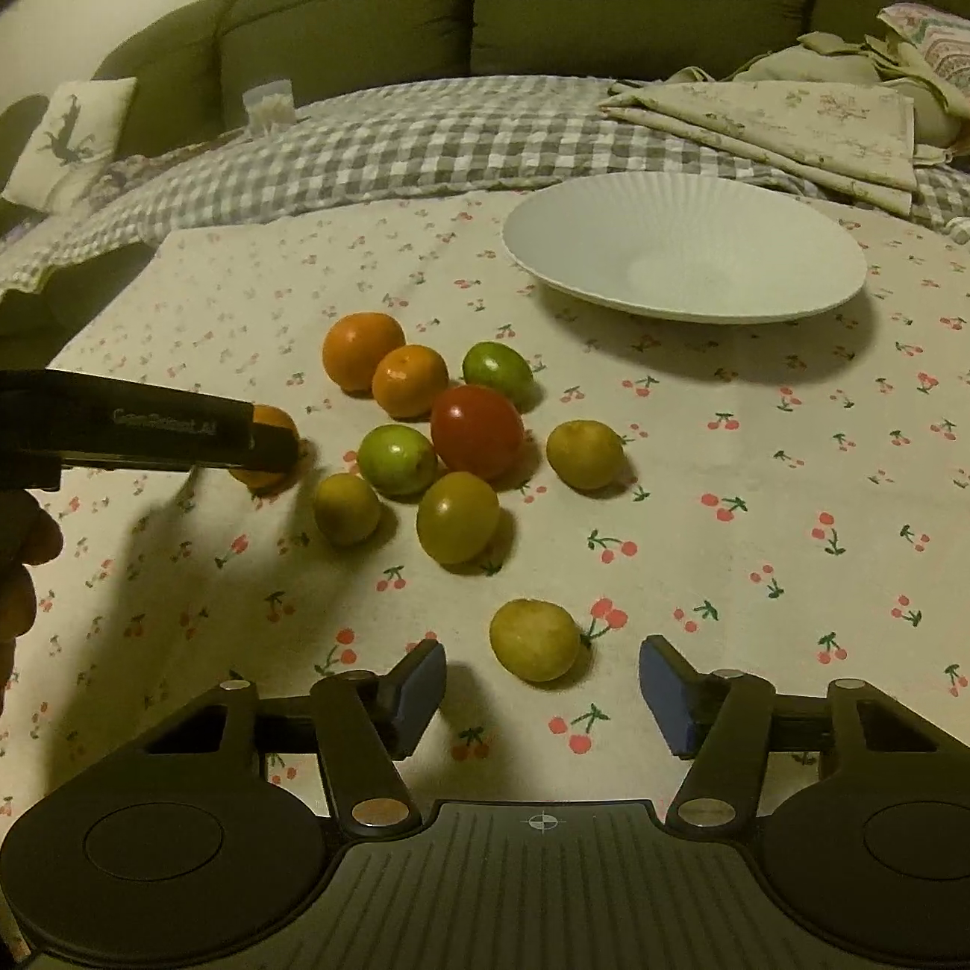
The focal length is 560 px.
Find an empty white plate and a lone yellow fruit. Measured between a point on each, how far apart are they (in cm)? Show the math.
Empty white plate: at (686, 247), depth ≈ 32.9 cm
Lone yellow fruit: at (534, 639), depth ≈ 15.5 cm
Difference across the image ≈ 23.3 cm
Depth difference = 32.9 − 15.5 = 17.4 cm
Straight-line distance = √(difference across the image² + depth difference²) = √(23.3² + 17.4²) = 29.1 cm
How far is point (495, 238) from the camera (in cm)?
37.5
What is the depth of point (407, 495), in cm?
21.2
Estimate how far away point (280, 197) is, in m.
0.45
